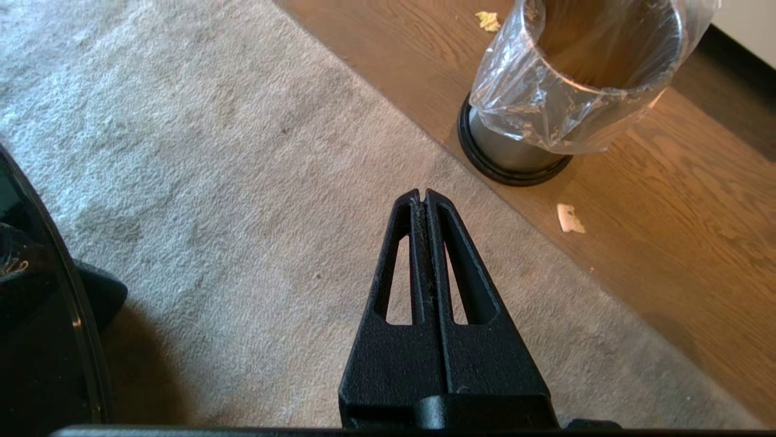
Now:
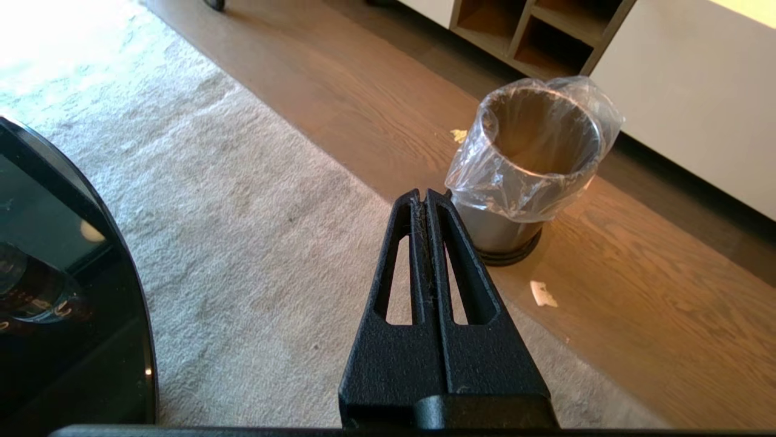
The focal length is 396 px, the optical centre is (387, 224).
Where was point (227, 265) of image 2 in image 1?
[215, 186]
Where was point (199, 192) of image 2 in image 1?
[175, 97]
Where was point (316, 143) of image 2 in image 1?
[309, 31]
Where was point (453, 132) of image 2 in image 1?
[479, 15]
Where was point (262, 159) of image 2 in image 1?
[245, 53]
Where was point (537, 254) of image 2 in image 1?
[568, 171]
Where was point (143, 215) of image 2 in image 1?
[114, 126]
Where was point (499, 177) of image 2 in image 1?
[542, 94]
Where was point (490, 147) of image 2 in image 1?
[532, 50]
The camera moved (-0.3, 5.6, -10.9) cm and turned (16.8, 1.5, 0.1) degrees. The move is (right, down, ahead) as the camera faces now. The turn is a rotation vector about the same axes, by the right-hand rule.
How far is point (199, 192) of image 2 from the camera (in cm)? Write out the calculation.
In image 1: (175, 97)
Lens distortion: small
Without the rotation = (175, 97) rotated by (-16.8, -1.5, -0.1) degrees = (172, 217)
Shift in x = 172 - 199 = -27 px
Pixels from centre = 172 - 387 = -215 px
Depth = (focal length * move right - pixels from centre * move ahead) / shift = (396 * (-0.3) - (-215) * (-10.9)) / (-27) = (-118.8 - 2343.5) / (-27) = -2462.3 / (-27) = 91.2 cm
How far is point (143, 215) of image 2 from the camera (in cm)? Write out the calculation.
In image 1: (114, 126)
Lens distortion: small
Without the rotation = (114, 126) rotated by (-16.8, -1.5, -0.1) degrees = (106, 244)
Shift in x = 106 - 143 = -37 px
Pixels from centre = 106 - 387 = -281 px
Depth = (focal length * move right - pixels from centre * move ahead) / shift = (396 * (-0.3) - (-281) * (-10.9)) / (-37) = (-118.8 - 3062.9) / (-37) = -3181.7 / (-37) = 86.0 cm
